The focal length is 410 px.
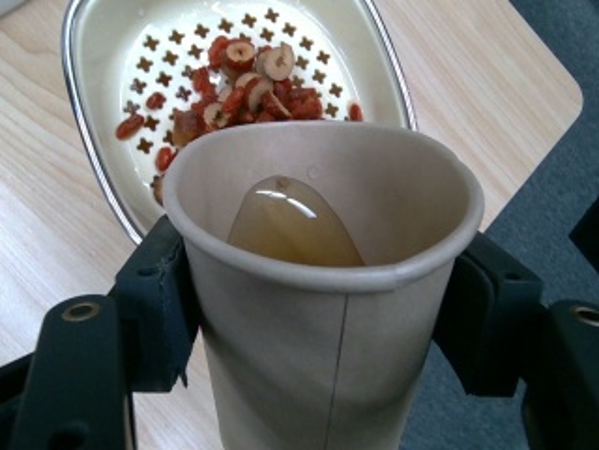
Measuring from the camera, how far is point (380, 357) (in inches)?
2.82

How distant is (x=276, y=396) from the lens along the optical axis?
77 millimetres

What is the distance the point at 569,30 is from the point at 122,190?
152.1 centimetres

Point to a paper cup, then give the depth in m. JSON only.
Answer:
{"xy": [321, 282], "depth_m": 0.059}

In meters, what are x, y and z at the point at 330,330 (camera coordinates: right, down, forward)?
(0.005, 0.017, 0.066)

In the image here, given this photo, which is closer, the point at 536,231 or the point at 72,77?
the point at 72,77

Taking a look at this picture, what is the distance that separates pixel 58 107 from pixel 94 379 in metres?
0.275

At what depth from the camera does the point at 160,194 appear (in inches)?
7.06

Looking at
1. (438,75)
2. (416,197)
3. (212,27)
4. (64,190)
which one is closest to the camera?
(416,197)

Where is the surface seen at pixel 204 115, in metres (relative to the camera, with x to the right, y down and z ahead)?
(-0.042, -0.048, 0.176)

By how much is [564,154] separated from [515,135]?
40.18 inches

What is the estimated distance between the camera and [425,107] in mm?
350

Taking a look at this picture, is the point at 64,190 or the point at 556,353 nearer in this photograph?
the point at 556,353

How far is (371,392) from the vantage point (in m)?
0.077

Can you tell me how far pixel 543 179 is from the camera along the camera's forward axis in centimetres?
118.2

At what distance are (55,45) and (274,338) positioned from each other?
0.298 meters

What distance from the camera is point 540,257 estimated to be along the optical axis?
1.152 metres

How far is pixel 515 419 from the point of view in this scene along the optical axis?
1109 mm
